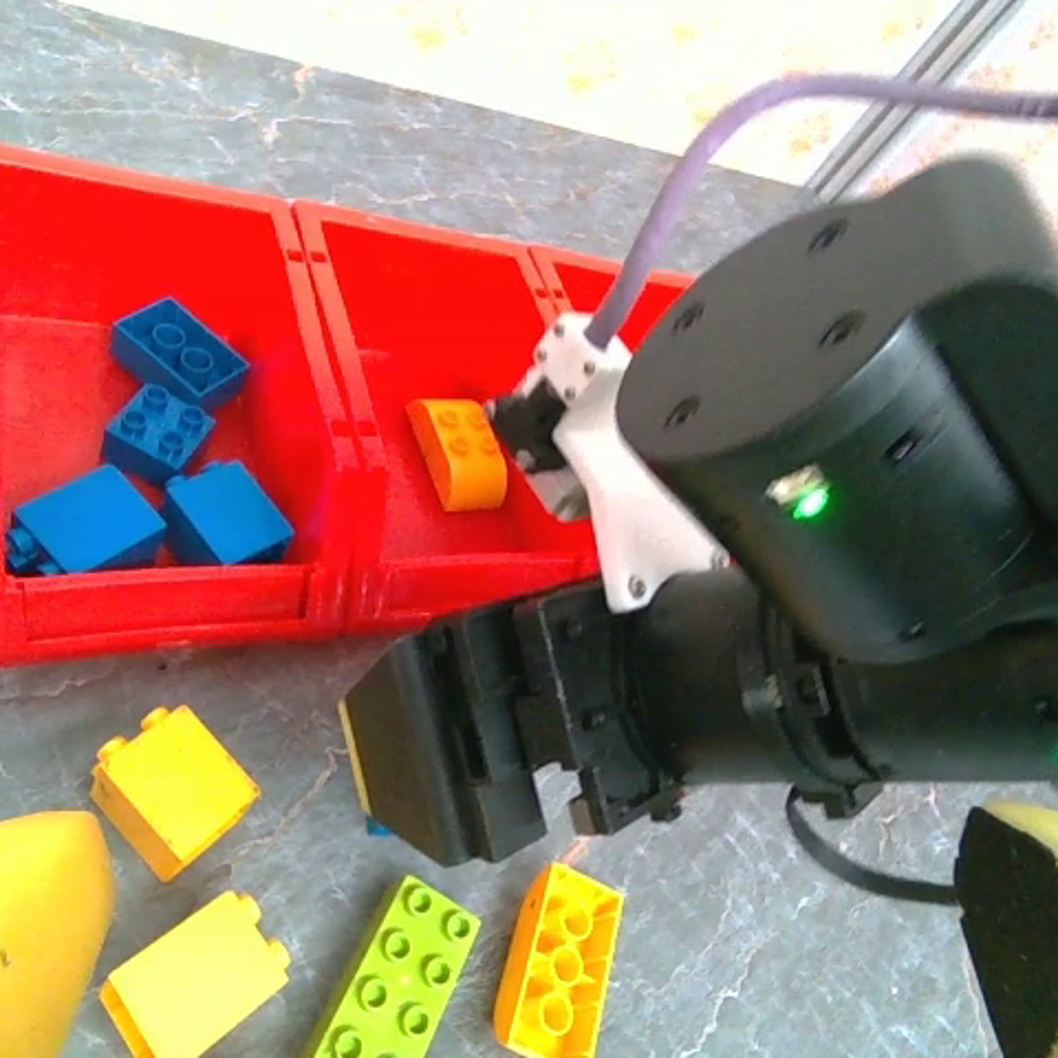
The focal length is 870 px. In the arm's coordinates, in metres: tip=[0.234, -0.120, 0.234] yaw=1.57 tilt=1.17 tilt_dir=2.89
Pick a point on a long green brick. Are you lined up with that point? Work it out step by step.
Long green brick: at (395, 970)
Spot straight below the gripper: (178, 1047)
Offset right in the picture ≈ 0.064 m
Offset up in the picture ≈ 0.026 m
Picture right, in the arm's axes = (cos(yaw), sin(yaw)) = (cos(1.57), sin(1.57)) = (0.001, 1.000)
Picture up, in the arm's axes = (-sin(yaw), cos(yaw)) = (-1.000, 0.001)
Move = offset right · picture right + offset up · picture up = 0.064 · (0.001, 1.000) + 0.026 · (-1.000, 0.001) = (-0.026, 0.064) m
Target = tip + move = (0.234, -0.120) + (-0.026, 0.064) = (0.208, -0.056) m
Length of the move = √((-0.026)² + 0.064²) = 0.069 m
Lined up (within 0.02 m)? 0.069 ≥ 0.02, so no
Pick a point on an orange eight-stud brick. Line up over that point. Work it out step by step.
Orange eight-stud brick: at (560, 953)
Spot straight below the gripper: (178, 1047)
Offset right in the picture ≈ 0.126 m
Offset up in the picture ≈ 0.037 m
Picture right, in the arm's axes = (cos(yaw), sin(yaw)) = (cos(1.57), sin(1.57)) = (0.001, 1.000)
Picture up, in the arm's axes = (-sin(yaw), cos(yaw)) = (-1.000, 0.001)
Move = offset right · picture right + offset up · picture up = 0.126 · (0.001, 1.000) + 0.037 · (-1.000, 0.001) = (-0.037, 0.126) m
Target = tip + move = (0.234, -0.120) + (-0.037, 0.126) = (0.197, 0.006) m
Length of the move = √((-0.037)² + 0.126²) = 0.131 m
Lined up before the move (within 0.02 m)? 0.131 ≥ 0.02, so no
